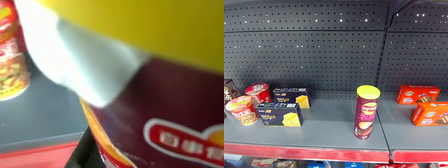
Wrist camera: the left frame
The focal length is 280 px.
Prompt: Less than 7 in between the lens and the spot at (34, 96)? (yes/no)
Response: No

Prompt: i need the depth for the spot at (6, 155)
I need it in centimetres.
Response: 34 cm

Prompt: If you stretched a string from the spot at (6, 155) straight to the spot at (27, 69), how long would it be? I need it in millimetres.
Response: 119 mm

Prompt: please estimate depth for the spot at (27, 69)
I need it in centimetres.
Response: 40 cm

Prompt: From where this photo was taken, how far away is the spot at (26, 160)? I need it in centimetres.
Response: 34 cm

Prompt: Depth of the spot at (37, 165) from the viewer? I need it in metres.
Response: 0.34 m

